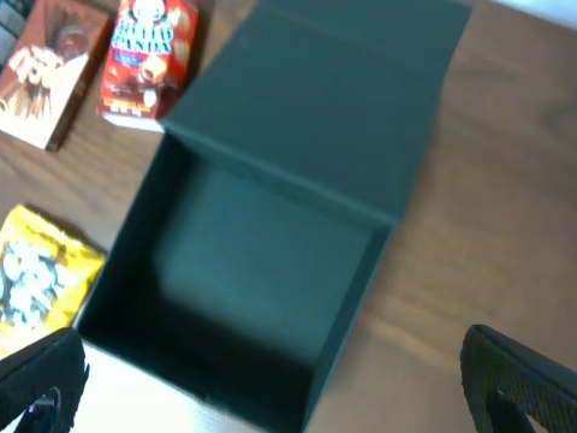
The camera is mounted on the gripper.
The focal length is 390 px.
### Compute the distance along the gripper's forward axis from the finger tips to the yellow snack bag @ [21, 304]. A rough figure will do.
9 in

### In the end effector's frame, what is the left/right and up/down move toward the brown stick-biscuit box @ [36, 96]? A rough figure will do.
9 in left, then 1 in up

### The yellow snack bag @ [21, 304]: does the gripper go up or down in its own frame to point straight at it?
down

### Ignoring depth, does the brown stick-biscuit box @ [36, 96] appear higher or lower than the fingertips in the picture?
higher

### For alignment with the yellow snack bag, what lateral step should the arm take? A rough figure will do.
9 in left

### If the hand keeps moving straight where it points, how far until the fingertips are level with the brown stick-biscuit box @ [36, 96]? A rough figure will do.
13 in

